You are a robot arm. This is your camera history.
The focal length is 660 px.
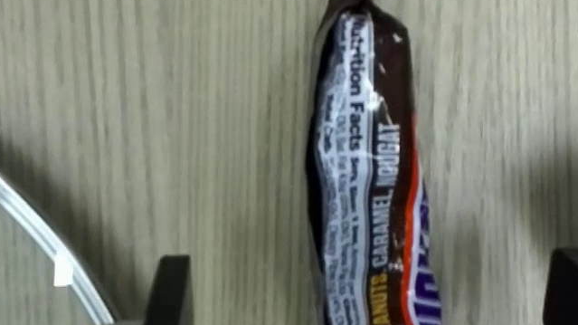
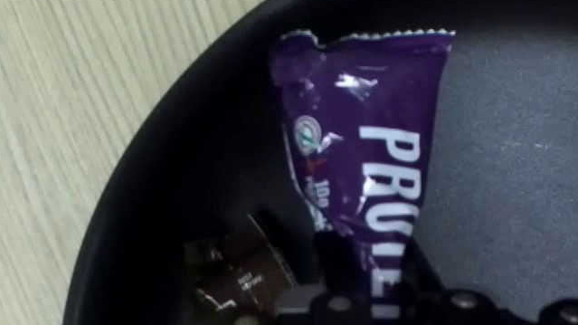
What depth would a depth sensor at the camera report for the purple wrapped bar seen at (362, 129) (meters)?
0.146

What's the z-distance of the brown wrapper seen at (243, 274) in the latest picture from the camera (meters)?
0.221

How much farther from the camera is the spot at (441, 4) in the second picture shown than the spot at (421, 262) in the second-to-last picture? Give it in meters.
0.039

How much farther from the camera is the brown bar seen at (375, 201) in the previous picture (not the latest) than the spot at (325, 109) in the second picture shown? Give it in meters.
0.022

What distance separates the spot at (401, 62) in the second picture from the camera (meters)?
0.144

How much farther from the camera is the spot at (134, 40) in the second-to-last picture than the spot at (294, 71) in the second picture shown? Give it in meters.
0.038

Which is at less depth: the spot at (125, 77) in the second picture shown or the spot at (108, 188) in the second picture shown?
spot at (108, 188) in the second picture shown

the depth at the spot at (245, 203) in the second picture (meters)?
0.237

